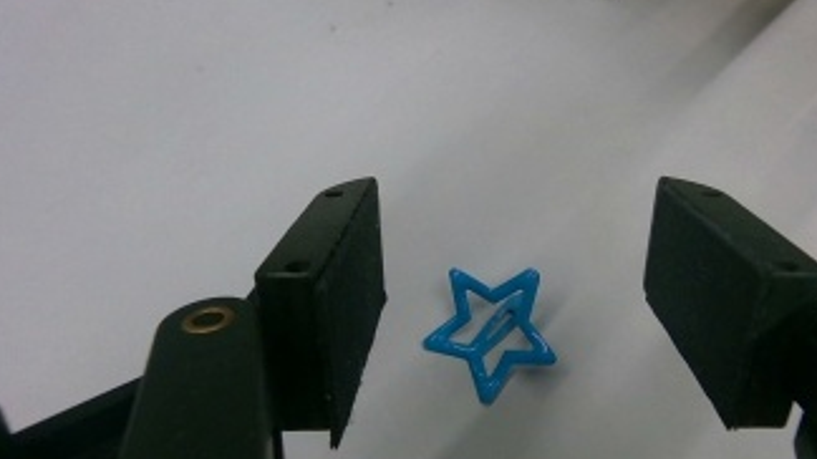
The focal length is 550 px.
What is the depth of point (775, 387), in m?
0.076
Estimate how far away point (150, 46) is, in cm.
17.2
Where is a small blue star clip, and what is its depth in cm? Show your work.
Pixel: (518, 291)
Edges: (475, 279), (499, 393)
Size in pixels = sqrt((499 - 475)^2 + (393 - 279)^2) = 116 px
Real size ≈ 2.7 cm
Depth = focal length * real size / size in pixels = 550 * 2.7 / 116 = 12.8 cm
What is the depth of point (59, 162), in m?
0.157
